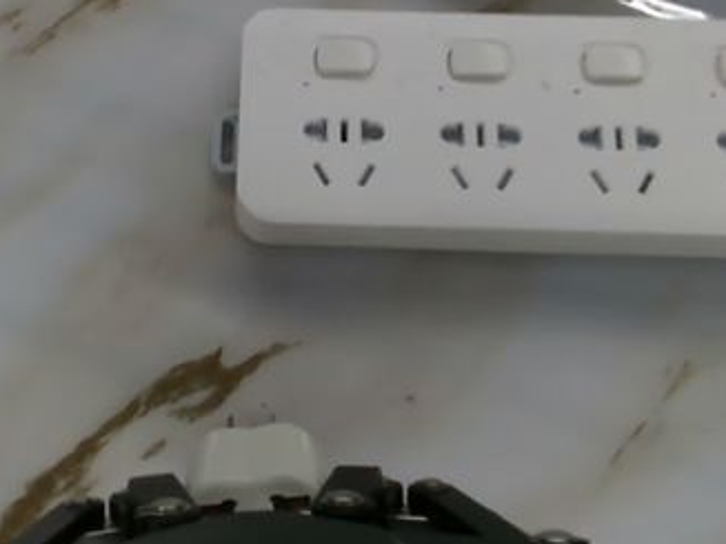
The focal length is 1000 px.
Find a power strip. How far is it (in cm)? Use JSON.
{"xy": [451, 132], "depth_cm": 30.8}
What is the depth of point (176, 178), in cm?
33.2
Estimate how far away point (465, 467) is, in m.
0.30
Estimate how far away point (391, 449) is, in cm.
30.5
